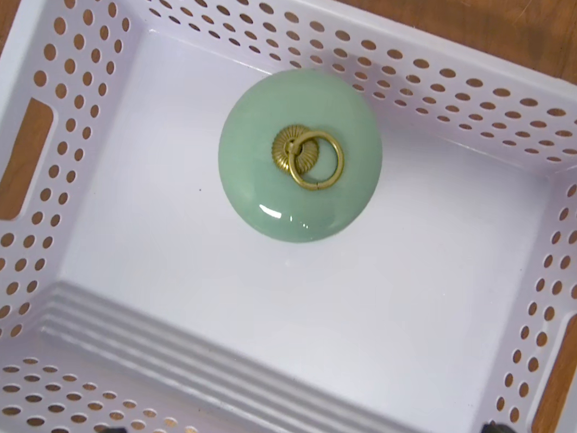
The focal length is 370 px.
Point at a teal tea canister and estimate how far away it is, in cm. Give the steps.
Position in the image: (300, 119)
Opposite edges: (218, 156), (381, 156)
Span in the image = 381 - 218 = 163 px
Real span: about 7.7 cm
Distance = focal length * real span / span in the image = 370 * 7.7 / 163 = 17.5 cm
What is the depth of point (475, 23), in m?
0.258
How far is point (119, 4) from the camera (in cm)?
23.6
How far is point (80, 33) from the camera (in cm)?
21.6
